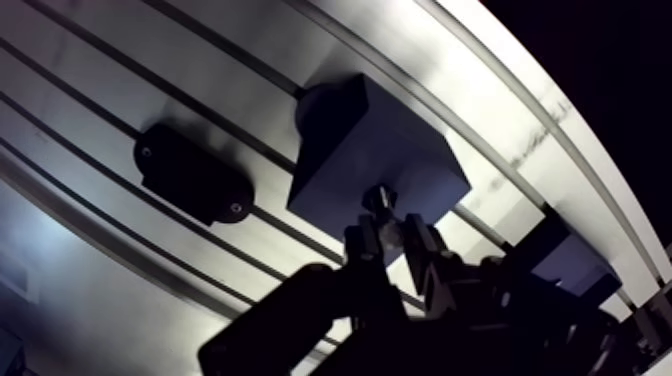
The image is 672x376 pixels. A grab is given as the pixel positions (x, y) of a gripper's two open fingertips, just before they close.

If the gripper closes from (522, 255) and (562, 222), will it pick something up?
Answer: No

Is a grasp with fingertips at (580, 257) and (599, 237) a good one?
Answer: Yes

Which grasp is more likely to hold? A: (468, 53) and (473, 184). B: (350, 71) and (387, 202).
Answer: B

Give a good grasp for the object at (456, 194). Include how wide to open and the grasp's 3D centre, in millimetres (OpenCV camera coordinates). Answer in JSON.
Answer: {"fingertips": [[351, 74], [383, 200]], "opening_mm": 82, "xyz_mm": [28, -29, 219]}

